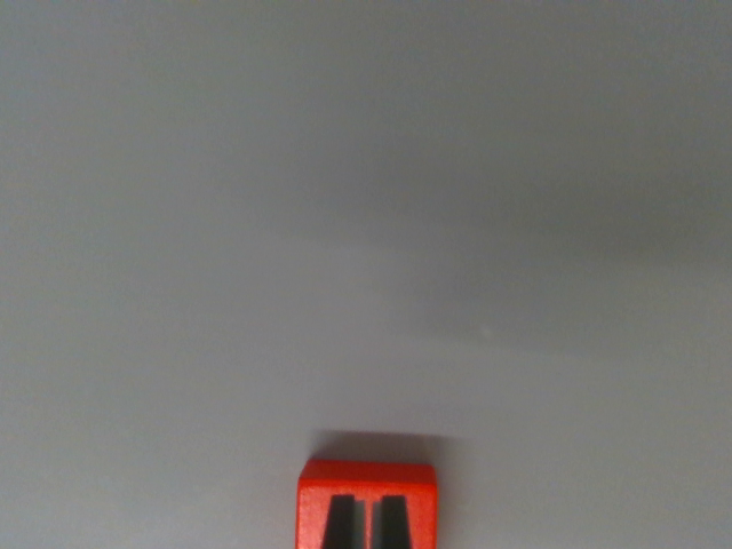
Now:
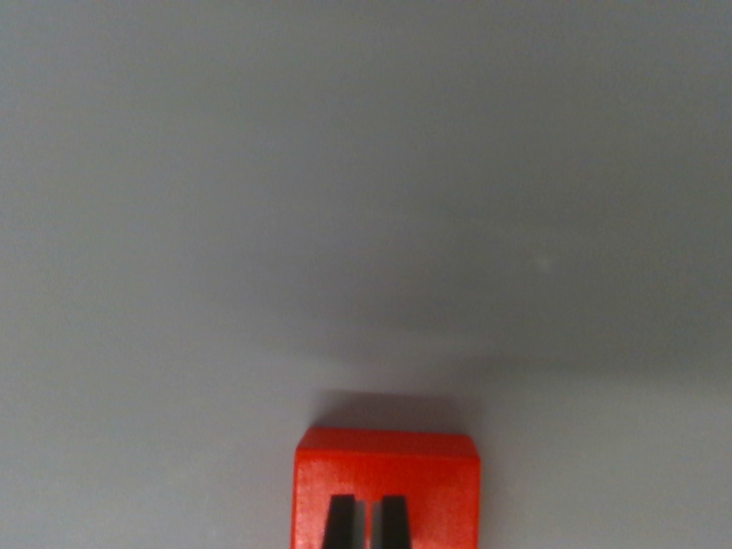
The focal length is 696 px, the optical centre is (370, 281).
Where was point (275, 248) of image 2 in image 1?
[281, 321]
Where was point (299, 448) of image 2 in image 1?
[301, 477]
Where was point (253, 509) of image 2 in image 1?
[265, 523]
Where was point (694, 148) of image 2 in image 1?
[601, 245]
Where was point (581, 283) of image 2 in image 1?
[517, 347]
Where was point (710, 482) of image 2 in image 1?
[617, 500]
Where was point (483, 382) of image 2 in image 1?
[442, 424]
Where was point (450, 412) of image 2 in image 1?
[417, 447]
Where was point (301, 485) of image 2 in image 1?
[302, 506]
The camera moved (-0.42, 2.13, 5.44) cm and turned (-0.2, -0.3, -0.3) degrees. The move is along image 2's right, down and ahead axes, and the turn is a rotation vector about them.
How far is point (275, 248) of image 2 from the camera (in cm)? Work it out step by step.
Match in image 1: (281, 321)
Lens distortion: small
Without the rotation = (281, 321) rotated by (0.2, 0.3, 0.3) degrees = (285, 318)
Disparity in y = 318 - 248 = 70 px
Pixels from centre = 318 - 281 = 37 px
Depth = (focal length · move down - pixels from centre · move ahead) / disparity = (696 · 2.13 - 37 · 5.44) / 70 = (1482.48 - 201.28) / 70 = 1281.2 / 70 = 18.3 cm
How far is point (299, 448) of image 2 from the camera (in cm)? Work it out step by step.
Match in image 1: (301, 477)
Lens distortion: small
Without the rotation = (301, 477) rotated by (0.2, 0.3, 0.3) degrees = (304, 474)
Disparity in y = 474 - 448 = 26 px
Pixels from centre = 474 - 281 = 193 px
Depth = (focal length · move down - pixels from centre · move ahead) / disparity = (696 · 2.13 - 193 · 5.44) / 26 = (1482.48 - 1049.92) / 26 = 432.56 / 26 = 16.6 cm
